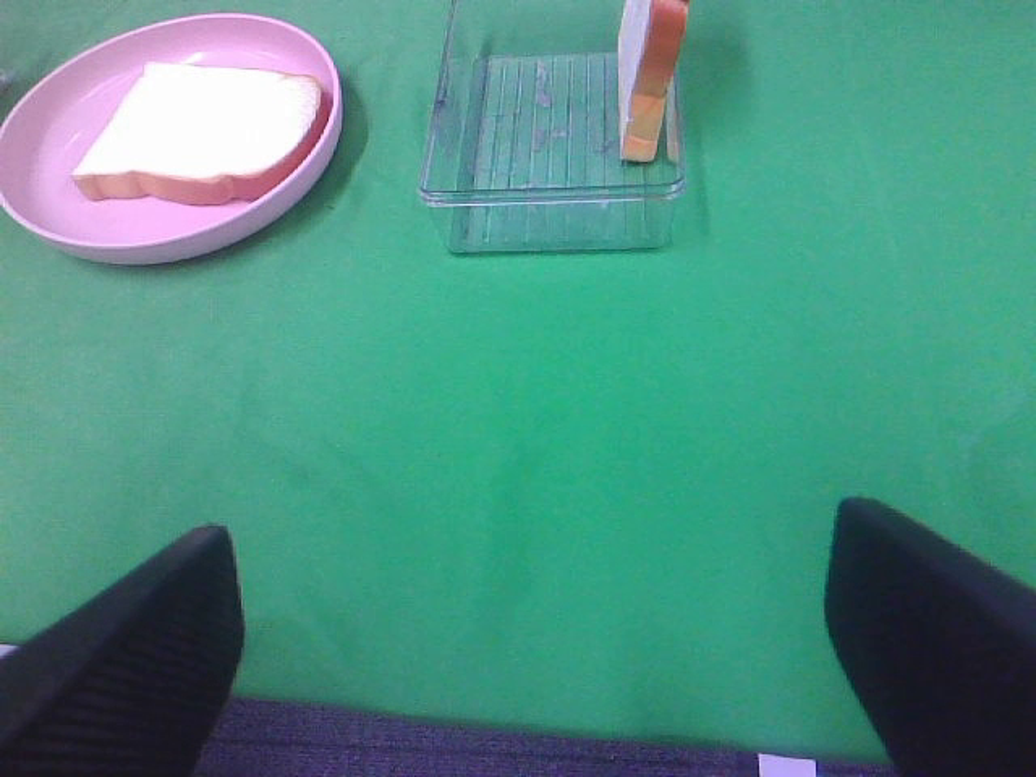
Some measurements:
- how far away is the plate from the camera in this shot
- Maybe 51.1 cm.
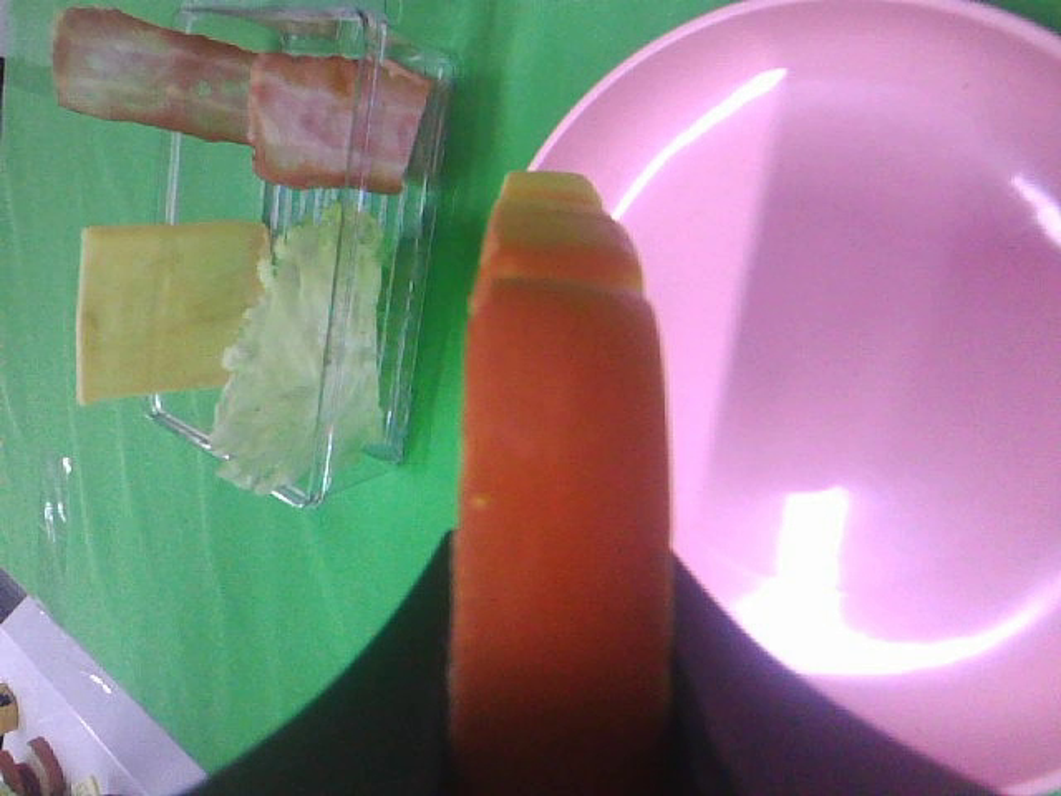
- how far away is the bacon at (329, 128) from the camera in this shot
- Maybe 26.7 cm.
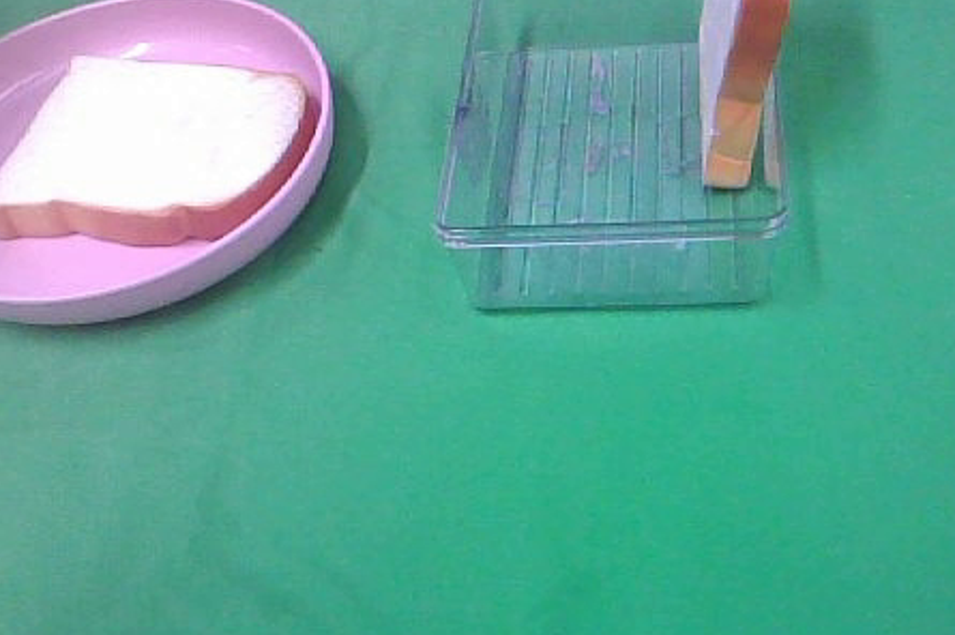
- how far away is the bread at (140, 155) from the camera in this shot
- Maybe 46.1 cm.
